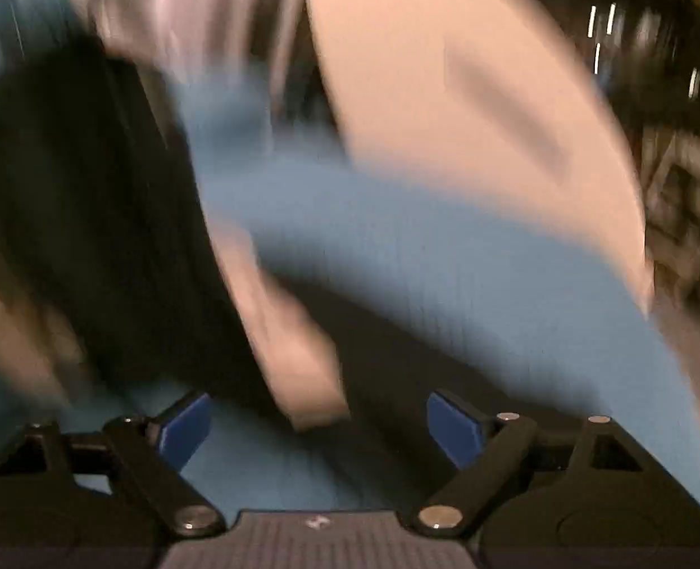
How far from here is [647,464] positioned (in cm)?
6.5

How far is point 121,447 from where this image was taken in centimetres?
7.4

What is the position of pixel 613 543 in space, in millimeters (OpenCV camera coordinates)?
(41, 37, 45)

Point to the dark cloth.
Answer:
(88,219)

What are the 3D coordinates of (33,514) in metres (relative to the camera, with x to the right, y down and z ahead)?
(-0.050, 0.036, 0.045)

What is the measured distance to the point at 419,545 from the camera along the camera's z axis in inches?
2.04

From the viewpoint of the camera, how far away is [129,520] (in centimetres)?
5.0

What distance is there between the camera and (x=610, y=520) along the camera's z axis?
0.050 m

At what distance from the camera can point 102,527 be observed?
0.153ft

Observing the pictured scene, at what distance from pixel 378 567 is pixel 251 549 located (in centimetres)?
1.8

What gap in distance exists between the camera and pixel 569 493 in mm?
58

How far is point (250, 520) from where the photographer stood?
0.188ft
